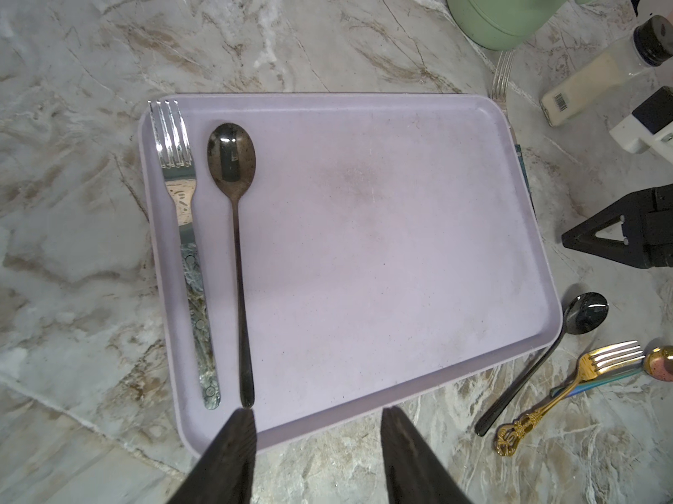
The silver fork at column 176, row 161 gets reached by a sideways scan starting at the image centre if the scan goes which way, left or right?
left

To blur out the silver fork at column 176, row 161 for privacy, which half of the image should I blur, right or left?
left

